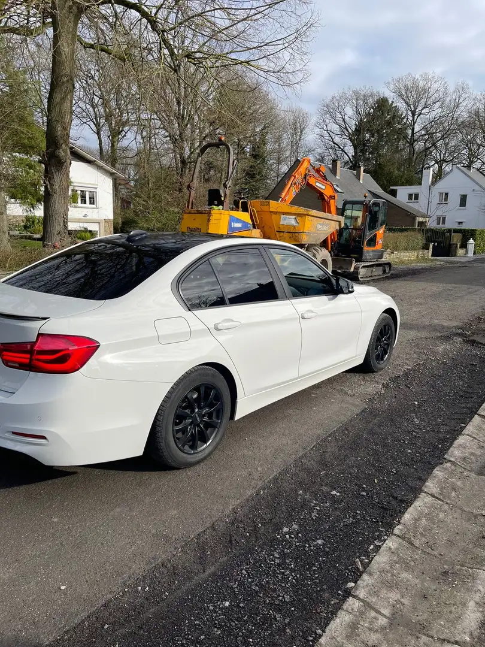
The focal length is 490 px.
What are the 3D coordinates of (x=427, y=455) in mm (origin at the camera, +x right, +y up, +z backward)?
(1386, -987, -3666)

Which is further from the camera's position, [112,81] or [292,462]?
[112,81]

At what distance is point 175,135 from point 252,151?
13751 millimetres

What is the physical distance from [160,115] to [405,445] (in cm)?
1076

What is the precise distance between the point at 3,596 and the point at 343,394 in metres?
3.44

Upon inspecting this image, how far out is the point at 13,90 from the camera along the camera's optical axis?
16.3 metres

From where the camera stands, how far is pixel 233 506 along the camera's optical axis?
296 cm

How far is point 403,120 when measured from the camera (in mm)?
61219

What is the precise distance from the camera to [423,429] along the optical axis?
13.6 ft

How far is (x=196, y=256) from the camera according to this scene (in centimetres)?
350

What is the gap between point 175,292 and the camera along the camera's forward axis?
325 cm

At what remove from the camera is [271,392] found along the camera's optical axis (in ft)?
12.8

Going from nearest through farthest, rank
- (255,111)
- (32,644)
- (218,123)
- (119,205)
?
(32,644)
(218,123)
(255,111)
(119,205)

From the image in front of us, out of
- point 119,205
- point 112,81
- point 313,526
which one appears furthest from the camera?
point 119,205

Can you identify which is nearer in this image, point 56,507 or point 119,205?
point 56,507

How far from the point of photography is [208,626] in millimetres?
2088

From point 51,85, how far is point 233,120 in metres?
4.25

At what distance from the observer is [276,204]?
39.9ft

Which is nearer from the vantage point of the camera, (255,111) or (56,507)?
(56,507)

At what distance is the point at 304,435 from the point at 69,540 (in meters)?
1.97

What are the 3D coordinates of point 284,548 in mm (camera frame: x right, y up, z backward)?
(224, -1191, -2598)

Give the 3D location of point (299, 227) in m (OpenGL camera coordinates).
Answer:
(1.45, 2.45, -12.59)

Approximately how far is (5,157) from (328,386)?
58.8 feet
